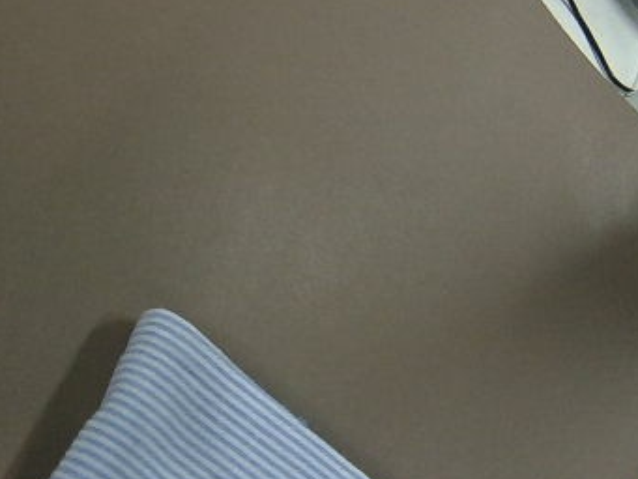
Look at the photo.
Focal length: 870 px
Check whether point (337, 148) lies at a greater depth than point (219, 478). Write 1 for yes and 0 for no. 1
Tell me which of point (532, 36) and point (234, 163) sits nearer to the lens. Point (234, 163).
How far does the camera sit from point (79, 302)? About 209 mm.
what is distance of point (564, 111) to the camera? About 360 mm.
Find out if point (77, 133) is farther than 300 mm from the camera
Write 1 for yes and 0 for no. 0
